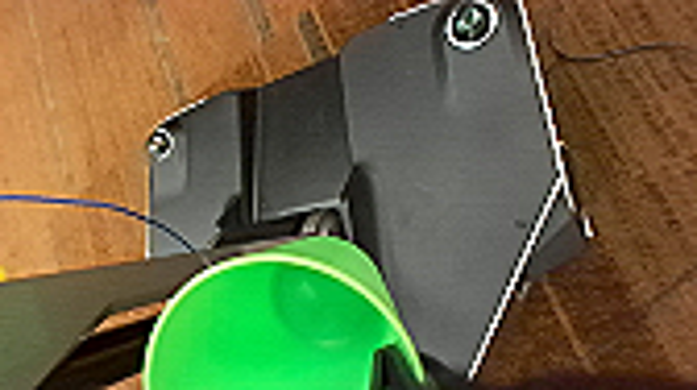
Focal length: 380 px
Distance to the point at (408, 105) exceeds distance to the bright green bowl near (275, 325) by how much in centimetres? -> about 28.8 cm
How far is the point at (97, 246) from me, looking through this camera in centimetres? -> about 119.9 cm
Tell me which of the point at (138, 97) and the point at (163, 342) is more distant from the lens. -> the point at (138, 97)
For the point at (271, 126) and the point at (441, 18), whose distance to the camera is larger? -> the point at (271, 126)
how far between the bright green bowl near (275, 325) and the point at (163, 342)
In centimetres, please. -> about 5.8 cm
